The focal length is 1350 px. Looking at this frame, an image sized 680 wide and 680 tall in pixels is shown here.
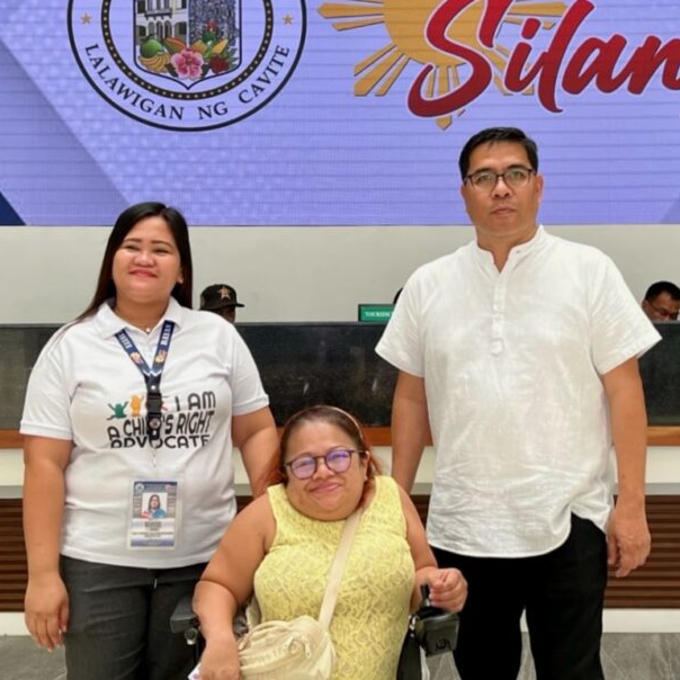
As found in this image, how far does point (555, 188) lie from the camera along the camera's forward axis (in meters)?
6.88

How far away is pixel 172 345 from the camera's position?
2445 millimetres

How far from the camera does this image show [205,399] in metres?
2.42

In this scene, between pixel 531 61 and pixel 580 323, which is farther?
pixel 531 61

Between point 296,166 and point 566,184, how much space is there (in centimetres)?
138

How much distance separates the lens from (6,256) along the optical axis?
7.03m

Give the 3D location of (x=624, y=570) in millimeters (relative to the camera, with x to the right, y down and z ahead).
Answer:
(504, 408, 2387)

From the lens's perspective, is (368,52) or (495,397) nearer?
(495,397)

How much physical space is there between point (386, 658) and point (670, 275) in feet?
16.6

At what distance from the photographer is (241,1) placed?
6936 millimetres

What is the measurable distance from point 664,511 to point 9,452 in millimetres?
2298

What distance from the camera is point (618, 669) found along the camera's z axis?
169 inches

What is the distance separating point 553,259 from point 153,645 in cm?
99

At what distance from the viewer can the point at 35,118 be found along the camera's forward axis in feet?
22.7

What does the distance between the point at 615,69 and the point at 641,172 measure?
0.54 metres

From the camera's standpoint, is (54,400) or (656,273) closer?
(54,400)

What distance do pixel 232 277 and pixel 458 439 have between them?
473 cm

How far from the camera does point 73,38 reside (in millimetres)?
6919

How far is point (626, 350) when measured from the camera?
2.35 m

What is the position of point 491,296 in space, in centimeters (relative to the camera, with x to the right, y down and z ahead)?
(27, -8, 240)

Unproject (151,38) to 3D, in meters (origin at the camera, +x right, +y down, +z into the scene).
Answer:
(-0.96, -1.54, 6.95)
